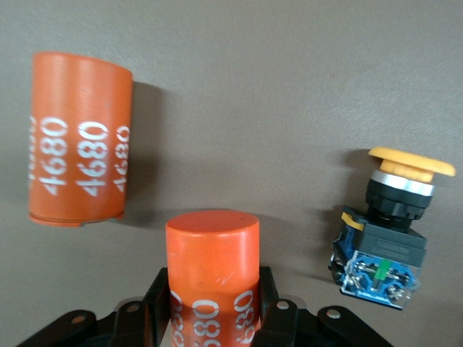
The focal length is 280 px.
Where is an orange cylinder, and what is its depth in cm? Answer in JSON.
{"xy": [213, 245], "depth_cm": 12.0}
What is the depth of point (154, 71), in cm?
15.9
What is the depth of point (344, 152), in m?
0.157
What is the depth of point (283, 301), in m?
0.117
